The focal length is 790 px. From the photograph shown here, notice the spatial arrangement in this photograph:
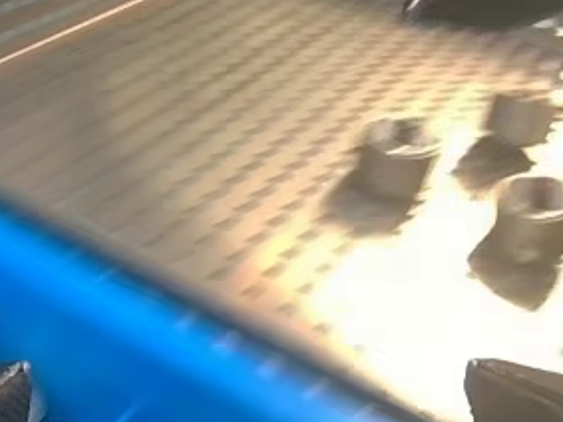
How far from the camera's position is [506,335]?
297 mm

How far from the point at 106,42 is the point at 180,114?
0.298 ft

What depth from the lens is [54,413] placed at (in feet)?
0.68

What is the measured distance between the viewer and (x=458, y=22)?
0.610 ft

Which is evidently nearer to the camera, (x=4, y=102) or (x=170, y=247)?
(x=170, y=247)

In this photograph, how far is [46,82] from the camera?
0.40 meters

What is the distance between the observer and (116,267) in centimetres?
28.2

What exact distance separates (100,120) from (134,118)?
0.055ft

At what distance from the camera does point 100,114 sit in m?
0.38

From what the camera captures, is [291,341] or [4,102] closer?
[291,341]

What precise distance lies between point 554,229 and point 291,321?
4.80 inches

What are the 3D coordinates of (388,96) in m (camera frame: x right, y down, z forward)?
(0.056, -0.060, 0.449)

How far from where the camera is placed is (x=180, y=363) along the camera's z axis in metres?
0.18

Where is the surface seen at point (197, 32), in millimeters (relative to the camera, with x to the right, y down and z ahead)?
(-51, -105, 484)

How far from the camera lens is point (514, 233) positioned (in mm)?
337

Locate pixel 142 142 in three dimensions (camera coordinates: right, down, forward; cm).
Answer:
(-6.5, -3.2, 36.7)

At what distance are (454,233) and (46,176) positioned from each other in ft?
0.57

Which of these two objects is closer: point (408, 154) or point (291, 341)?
point (291, 341)

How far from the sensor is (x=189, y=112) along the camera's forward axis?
0.40 metres

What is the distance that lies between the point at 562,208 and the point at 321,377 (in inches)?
5.80
